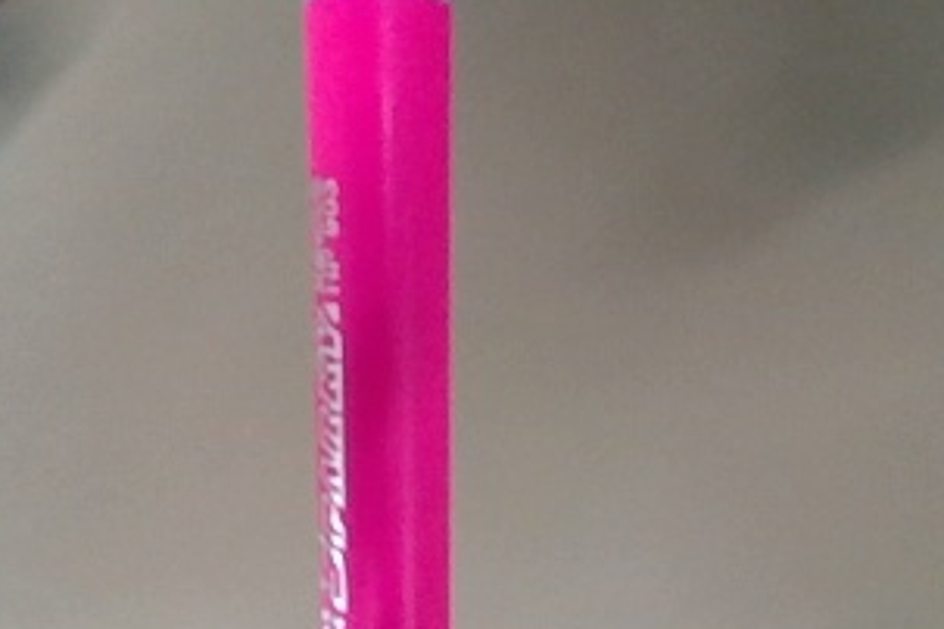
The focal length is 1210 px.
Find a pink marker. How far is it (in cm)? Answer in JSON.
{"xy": [375, 14], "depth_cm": 11.2}
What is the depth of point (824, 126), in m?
0.263
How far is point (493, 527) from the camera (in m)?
0.390
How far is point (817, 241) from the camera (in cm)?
28.8
